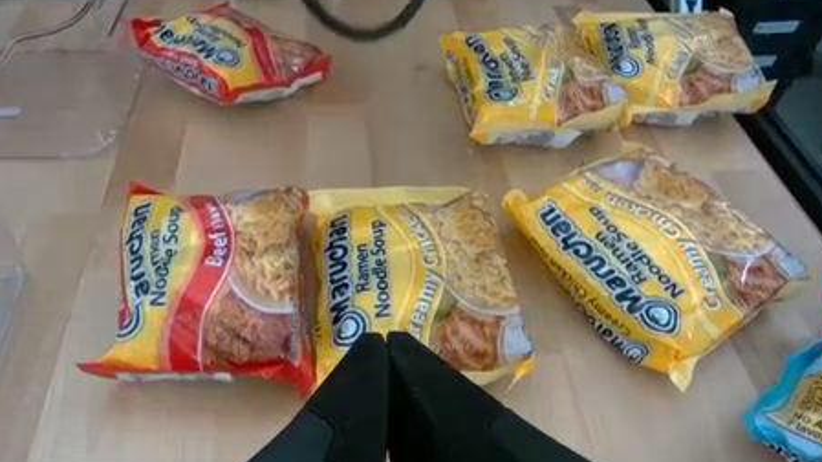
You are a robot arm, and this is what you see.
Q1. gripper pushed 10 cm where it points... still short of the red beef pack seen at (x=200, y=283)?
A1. yes

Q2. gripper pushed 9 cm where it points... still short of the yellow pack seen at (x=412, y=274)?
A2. yes

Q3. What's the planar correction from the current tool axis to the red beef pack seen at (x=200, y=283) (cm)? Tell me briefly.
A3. Go 7.5 cm to the left and 6.3 cm down.

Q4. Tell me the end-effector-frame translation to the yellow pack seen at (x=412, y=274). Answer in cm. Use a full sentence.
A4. It's 3.5 cm to the right, 6.2 cm down and 19.3 cm forward.

